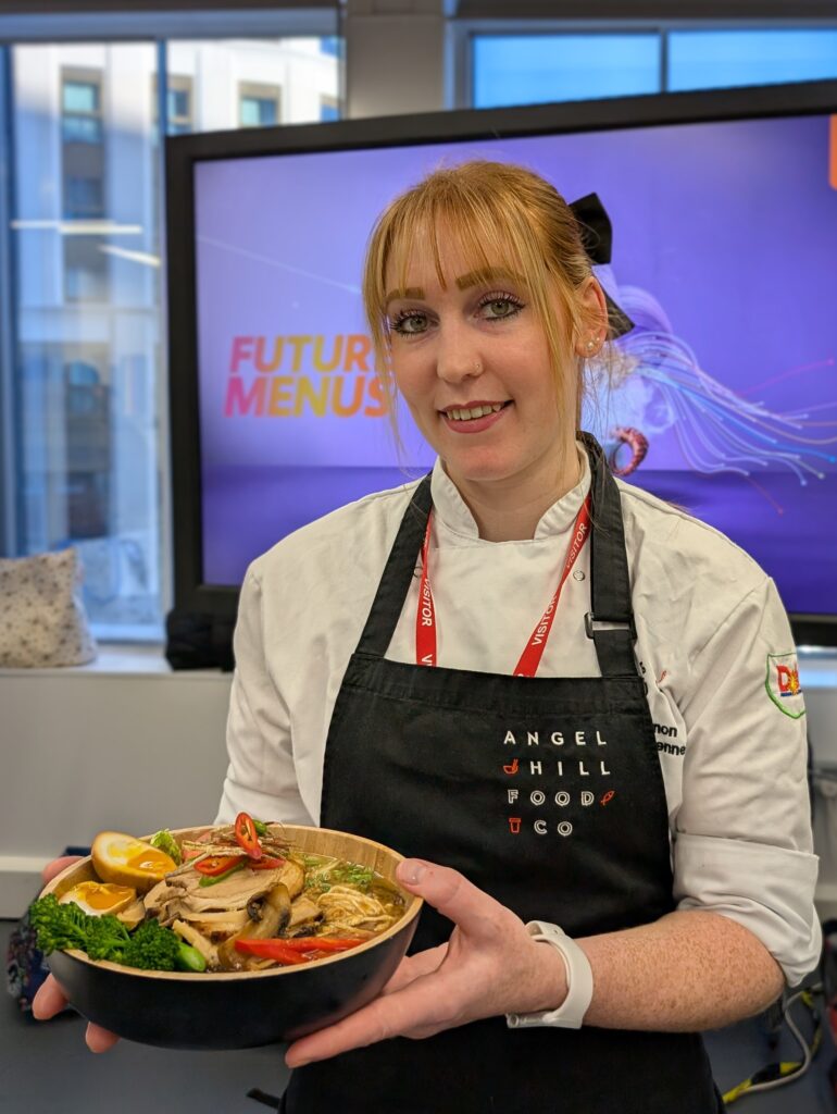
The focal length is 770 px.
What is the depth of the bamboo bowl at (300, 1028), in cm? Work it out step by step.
Endpoints: (49, 962), (408, 945)
Real span ≈ 20.9 cm
Apparent span = sqrt((408 - 49)^2 + (962 - 945)^2) = 359 px
Distance = focal length * real span / apparent span = 770 * 20.9 / 359 = 44.8 cm
